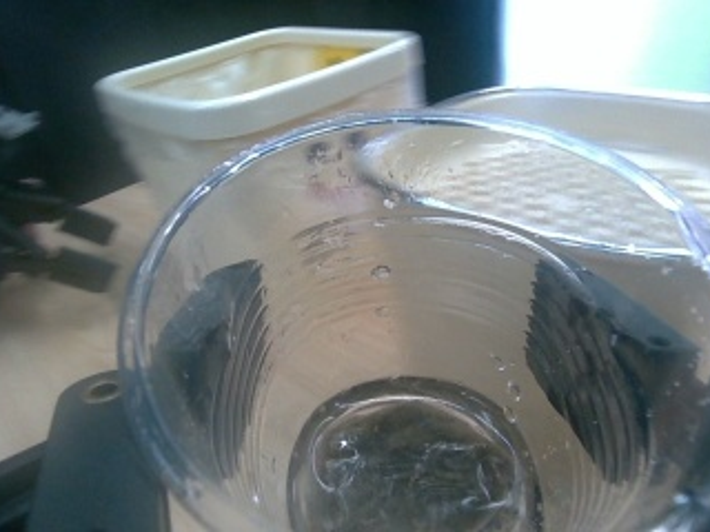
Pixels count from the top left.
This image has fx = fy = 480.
**Question:** Is pixel column 16, row 236 more distant from the camera than 10 centimeters? Yes or no?
**Answer:** Yes

**Question:** Identify the one closer to the camera: pixel column 3, row 236 or pixel column 116, row 287.
**Answer:** Pixel column 3, row 236

**Question:** Is the separation between pixel column 52, row 331 and the camera under 50 centimeters? Yes or no?
**Answer:** Yes

